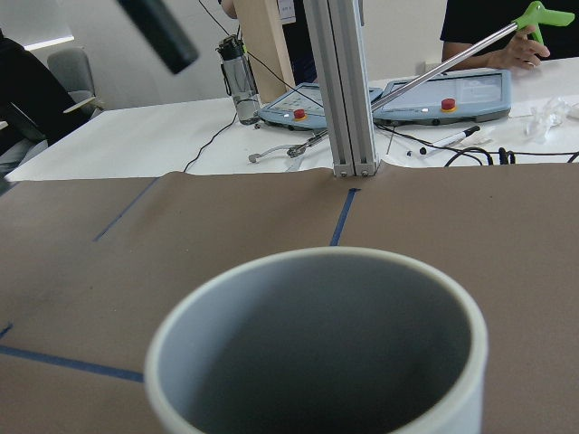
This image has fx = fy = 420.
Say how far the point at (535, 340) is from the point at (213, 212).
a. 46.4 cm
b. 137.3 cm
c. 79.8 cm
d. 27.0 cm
a
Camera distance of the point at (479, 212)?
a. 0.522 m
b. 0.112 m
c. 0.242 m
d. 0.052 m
a
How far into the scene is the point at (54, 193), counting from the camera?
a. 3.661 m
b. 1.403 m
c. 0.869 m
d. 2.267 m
c
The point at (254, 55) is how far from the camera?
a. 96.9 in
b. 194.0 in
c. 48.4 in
c
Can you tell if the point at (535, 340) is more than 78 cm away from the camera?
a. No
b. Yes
a
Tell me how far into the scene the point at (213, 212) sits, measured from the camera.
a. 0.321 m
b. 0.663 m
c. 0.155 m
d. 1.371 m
b
